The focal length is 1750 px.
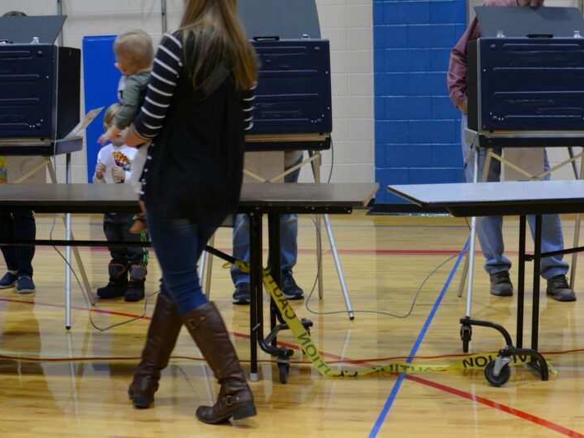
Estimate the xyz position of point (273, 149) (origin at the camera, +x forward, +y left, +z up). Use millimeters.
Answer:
(7028, 76, 281)

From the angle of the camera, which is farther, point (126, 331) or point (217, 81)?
point (126, 331)

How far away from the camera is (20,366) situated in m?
5.98

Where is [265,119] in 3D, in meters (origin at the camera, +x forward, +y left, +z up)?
(6.95, 0.10, 0.40)

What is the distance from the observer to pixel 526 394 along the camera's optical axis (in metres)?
5.19

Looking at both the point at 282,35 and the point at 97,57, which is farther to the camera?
the point at 97,57

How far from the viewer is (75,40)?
13623 mm

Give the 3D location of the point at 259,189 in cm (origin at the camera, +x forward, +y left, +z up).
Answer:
(573, 11, 10)

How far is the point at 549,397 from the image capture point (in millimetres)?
5122

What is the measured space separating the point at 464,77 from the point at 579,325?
1.40 meters

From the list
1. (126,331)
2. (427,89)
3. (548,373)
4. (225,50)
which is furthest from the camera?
(427,89)

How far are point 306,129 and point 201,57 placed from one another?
2.60 metres

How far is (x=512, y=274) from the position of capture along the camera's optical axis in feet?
28.7

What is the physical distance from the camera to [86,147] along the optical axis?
13326 millimetres

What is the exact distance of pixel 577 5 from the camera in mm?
12446

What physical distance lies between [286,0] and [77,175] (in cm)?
671

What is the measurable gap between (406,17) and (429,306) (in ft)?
17.0

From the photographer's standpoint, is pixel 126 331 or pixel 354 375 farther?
pixel 126 331

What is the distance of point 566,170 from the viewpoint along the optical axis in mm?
12813

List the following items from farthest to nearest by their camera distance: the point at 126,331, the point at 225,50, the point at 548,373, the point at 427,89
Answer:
1. the point at 427,89
2. the point at 126,331
3. the point at 548,373
4. the point at 225,50

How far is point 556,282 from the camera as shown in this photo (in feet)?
25.2

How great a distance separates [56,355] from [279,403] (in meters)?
1.39

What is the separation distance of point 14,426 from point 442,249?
568cm
